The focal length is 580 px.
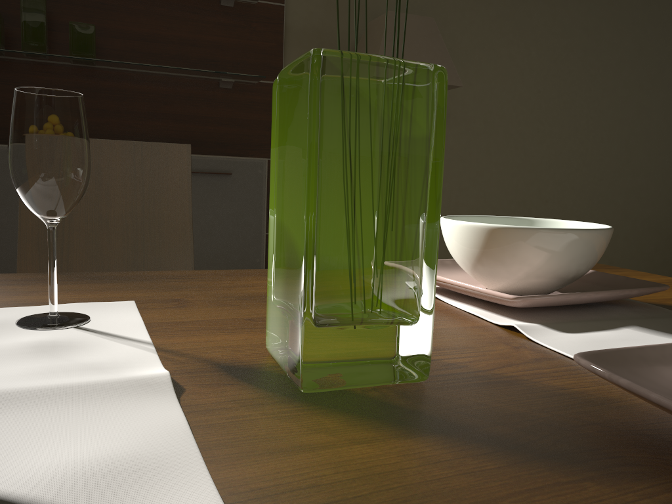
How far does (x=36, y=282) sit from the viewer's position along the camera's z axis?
32.2 inches

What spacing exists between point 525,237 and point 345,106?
390 mm

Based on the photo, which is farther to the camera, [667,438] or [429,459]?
[667,438]

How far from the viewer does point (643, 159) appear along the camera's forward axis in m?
4.15

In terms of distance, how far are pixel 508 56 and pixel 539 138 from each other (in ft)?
1.84

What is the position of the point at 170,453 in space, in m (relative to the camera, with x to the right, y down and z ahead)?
(-0.09, 0.11, 0.33)

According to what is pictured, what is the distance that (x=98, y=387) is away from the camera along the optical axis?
0.41m

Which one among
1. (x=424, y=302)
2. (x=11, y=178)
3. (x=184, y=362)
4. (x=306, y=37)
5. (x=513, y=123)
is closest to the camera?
(x=424, y=302)

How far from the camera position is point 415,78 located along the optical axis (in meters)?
0.43

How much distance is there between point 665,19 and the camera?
160 inches

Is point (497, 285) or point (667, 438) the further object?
point (497, 285)

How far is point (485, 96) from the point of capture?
363 cm

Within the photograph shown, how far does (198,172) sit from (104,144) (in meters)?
1.40

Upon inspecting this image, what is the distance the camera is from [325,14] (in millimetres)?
3203

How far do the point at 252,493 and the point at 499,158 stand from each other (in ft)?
12.0

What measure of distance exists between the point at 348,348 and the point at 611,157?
4.15 metres

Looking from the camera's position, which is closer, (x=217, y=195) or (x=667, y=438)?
(x=667, y=438)

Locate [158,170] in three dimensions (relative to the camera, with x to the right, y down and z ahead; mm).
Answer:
(-403, -186, 1322)

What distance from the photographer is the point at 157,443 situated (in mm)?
340

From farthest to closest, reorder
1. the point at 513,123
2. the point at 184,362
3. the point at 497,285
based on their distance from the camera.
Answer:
the point at 513,123 > the point at 497,285 > the point at 184,362

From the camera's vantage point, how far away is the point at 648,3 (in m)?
3.98

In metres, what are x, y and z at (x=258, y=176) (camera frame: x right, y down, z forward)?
(-0.37, -0.36, 2.80)

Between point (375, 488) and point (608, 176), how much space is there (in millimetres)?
4246
